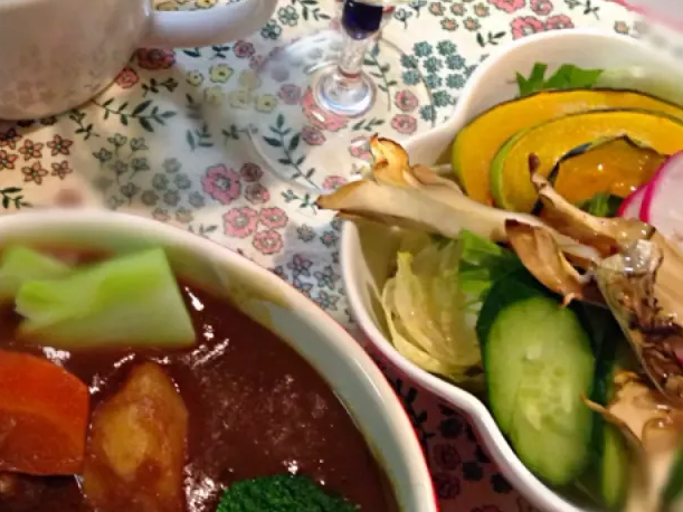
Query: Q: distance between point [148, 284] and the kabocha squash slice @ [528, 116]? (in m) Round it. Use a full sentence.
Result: The real-world distance between point [148, 284] and the kabocha squash slice @ [528, 116] is approximately 0.12 meters.
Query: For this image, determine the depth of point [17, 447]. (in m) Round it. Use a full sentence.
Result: Looking through the camera, point [17, 447] is about 0.36 meters away.
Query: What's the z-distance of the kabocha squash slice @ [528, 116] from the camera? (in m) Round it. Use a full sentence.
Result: The depth of the kabocha squash slice @ [528, 116] is 0.39 meters.
